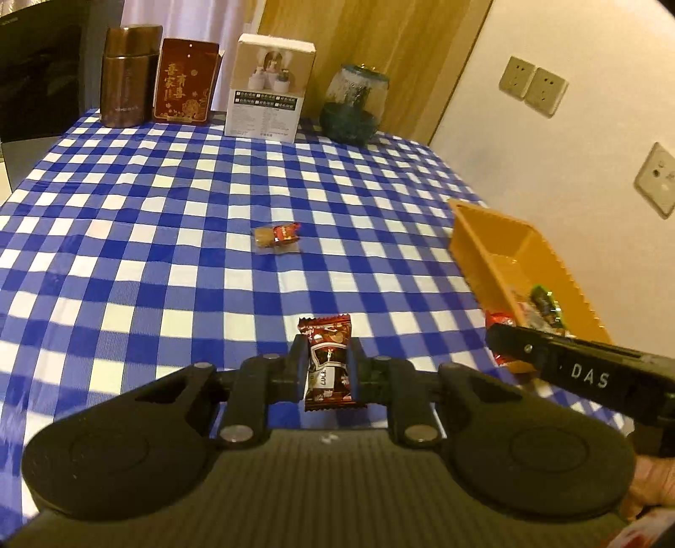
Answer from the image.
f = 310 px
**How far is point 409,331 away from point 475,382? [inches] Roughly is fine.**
approx. 9 in

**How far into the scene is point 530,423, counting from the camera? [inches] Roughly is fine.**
approx. 2 in

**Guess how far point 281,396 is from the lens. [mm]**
approx. 94 mm

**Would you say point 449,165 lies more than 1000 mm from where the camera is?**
no

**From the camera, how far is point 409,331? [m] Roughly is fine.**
approx. 0.30 m

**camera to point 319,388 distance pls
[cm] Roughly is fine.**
approx. 13 cm

